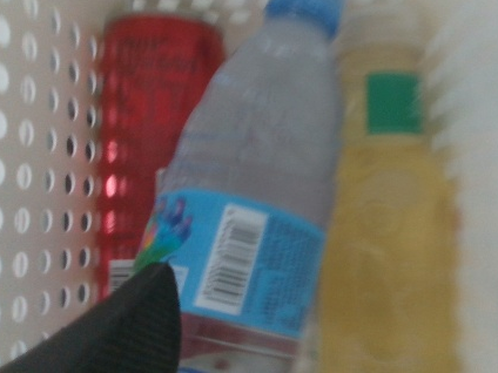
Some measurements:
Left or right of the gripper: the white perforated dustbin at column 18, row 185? Left
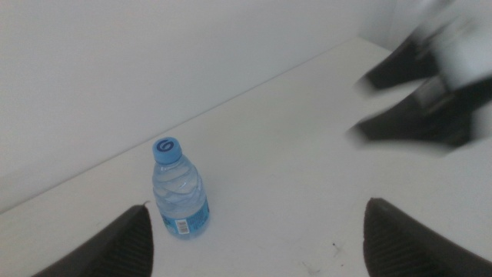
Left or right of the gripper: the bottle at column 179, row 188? Left
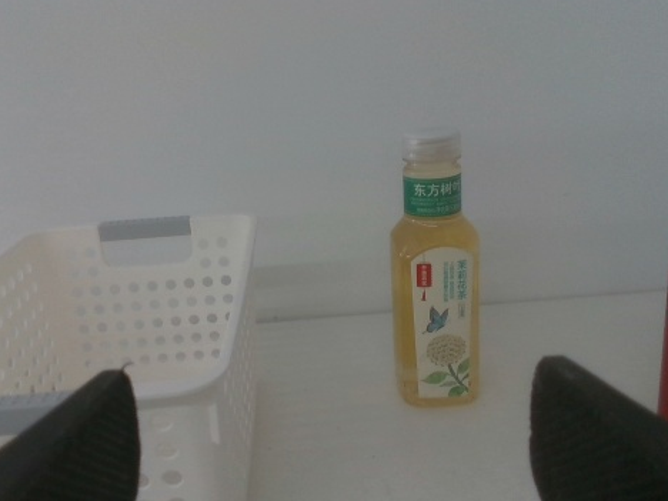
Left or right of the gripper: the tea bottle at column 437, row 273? Right
